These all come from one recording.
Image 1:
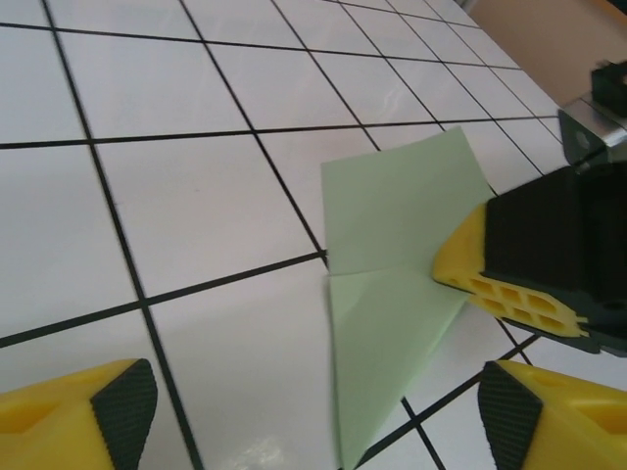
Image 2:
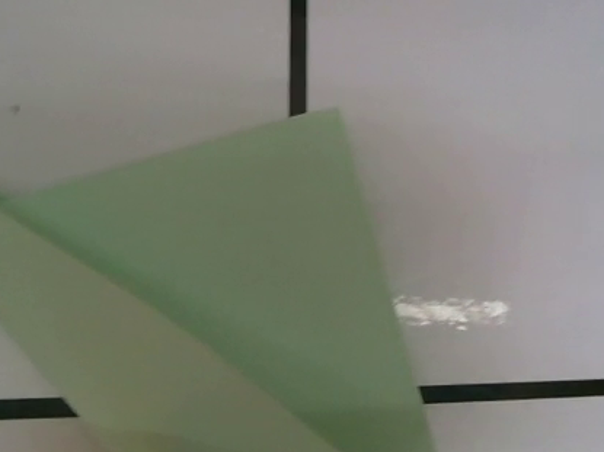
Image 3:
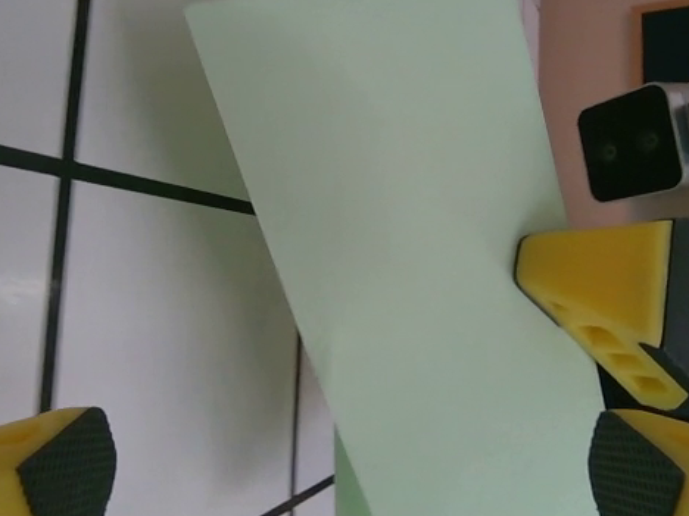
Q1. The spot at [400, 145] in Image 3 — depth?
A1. 14.7 cm.

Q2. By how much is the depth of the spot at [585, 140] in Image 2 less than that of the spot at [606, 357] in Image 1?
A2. 13.8 cm.

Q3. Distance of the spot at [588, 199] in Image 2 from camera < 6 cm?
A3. Nope.

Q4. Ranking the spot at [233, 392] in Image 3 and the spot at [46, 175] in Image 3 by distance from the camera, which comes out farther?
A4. The spot at [233, 392] in Image 3.

